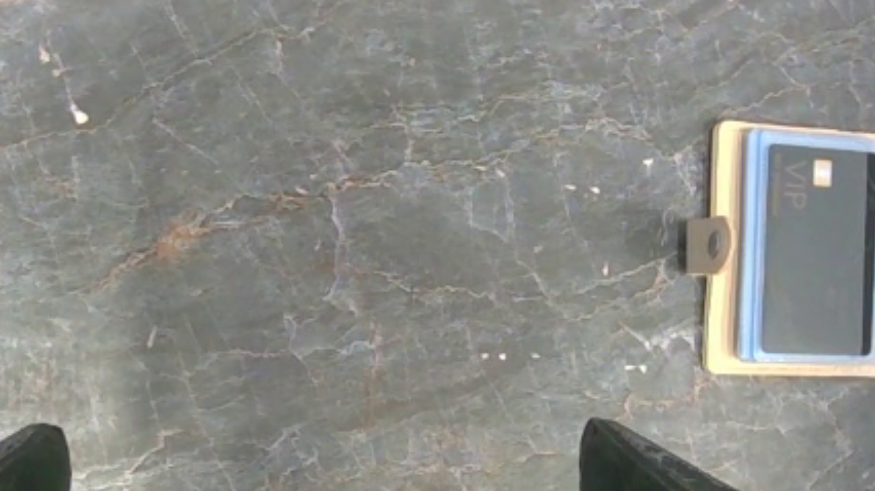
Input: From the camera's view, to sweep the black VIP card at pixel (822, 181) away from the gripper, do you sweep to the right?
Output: Yes.
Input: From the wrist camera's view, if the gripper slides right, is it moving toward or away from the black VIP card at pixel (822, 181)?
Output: Toward.
